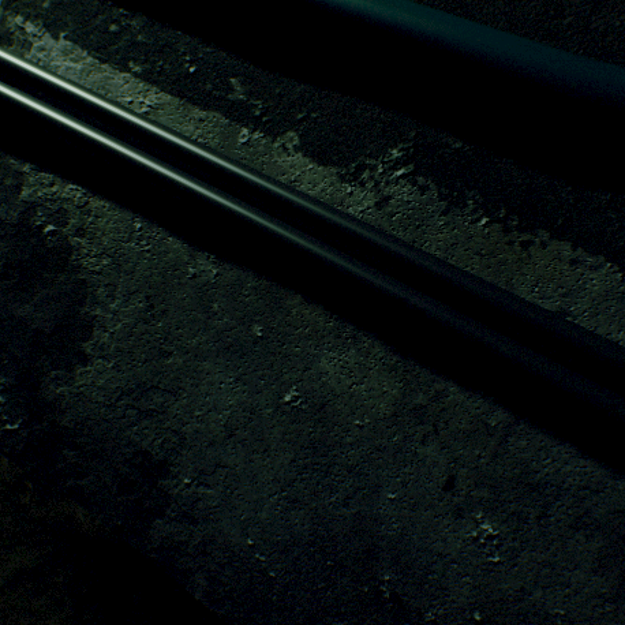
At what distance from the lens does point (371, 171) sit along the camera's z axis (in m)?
1.10

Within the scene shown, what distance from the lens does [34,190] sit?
1423mm

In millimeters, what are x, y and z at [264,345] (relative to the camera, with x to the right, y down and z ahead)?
(-130, 89, 1260)

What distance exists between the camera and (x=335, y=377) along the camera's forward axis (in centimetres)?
119

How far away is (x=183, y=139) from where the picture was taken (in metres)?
1.21

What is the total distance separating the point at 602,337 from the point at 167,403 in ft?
3.84

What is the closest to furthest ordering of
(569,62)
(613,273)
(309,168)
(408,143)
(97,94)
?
(569,62) < (613,273) < (408,143) < (309,168) < (97,94)

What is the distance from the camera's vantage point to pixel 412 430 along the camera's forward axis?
3.70ft

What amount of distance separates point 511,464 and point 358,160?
32.8 inches

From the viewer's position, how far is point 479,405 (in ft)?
3.45

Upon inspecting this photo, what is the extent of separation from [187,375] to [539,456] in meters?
0.96

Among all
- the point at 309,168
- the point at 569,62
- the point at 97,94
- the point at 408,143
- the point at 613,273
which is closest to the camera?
the point at 569,62

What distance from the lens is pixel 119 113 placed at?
1.25 meters

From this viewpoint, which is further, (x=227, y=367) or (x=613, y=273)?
(x=227, y=367)

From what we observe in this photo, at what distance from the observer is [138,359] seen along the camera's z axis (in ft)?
4.63

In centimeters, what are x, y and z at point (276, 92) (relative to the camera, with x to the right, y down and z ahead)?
(-10, -61, 117)

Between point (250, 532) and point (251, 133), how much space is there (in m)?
1.12

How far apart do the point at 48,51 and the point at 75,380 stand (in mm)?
1016

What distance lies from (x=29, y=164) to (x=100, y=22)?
1.60 feet

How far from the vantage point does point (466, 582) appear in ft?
3.55

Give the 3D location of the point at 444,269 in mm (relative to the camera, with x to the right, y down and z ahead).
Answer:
(308, -101, 987)

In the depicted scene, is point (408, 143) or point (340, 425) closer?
point (408, 143)

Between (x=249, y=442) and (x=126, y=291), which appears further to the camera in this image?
(x=126, y=291)
